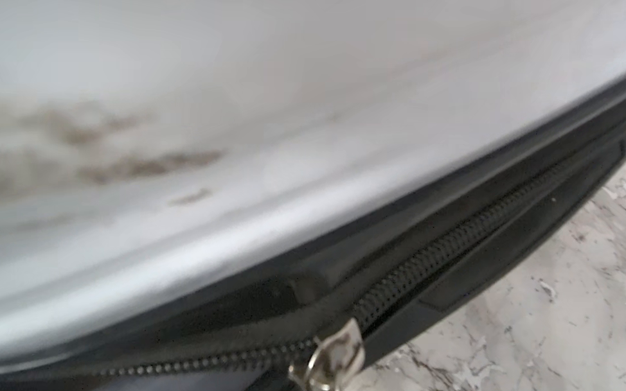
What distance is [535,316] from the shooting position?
9.52 inches

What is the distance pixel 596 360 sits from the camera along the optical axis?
0.241 meters

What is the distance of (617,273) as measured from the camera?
25.6 cm

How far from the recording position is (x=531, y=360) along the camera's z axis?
236 millimetres

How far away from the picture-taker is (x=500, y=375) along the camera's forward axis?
9.10 inches

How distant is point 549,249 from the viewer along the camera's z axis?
0.828ft
